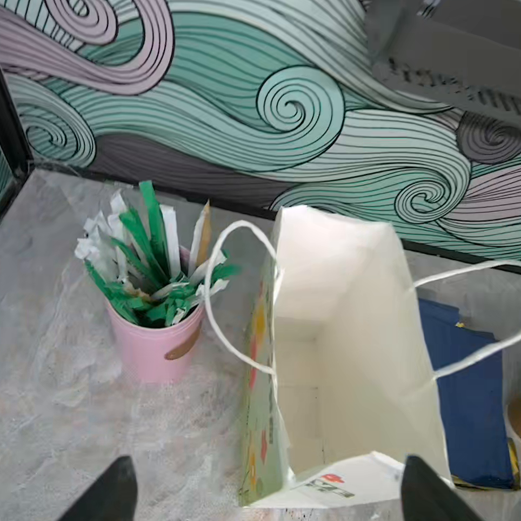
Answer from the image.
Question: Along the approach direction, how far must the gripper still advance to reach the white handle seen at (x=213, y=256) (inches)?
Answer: 9.8

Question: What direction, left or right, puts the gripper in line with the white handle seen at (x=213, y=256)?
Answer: left

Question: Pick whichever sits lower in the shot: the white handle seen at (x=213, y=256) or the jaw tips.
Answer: the jaw tips

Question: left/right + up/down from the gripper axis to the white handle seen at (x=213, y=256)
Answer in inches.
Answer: left by 1.9, down by 2.4

